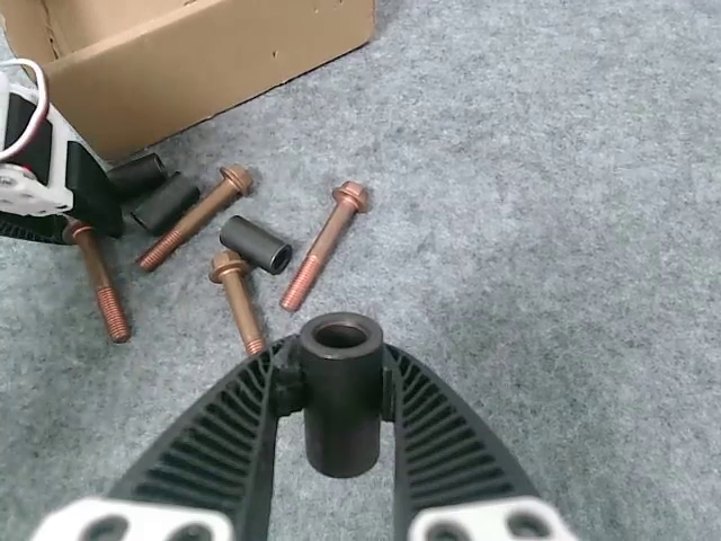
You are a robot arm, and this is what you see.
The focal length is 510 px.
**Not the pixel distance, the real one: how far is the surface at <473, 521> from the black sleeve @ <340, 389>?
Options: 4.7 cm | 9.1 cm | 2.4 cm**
4.7 cm

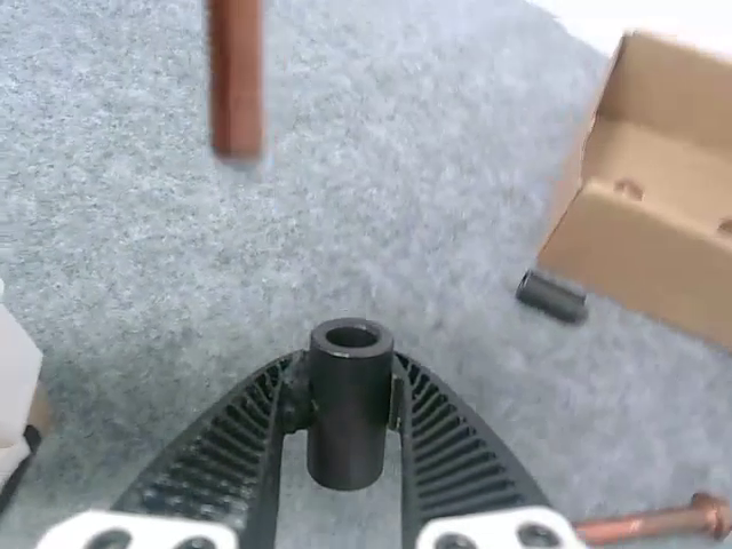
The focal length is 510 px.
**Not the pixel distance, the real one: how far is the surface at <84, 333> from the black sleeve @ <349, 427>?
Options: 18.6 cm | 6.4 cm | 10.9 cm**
18.6 cm

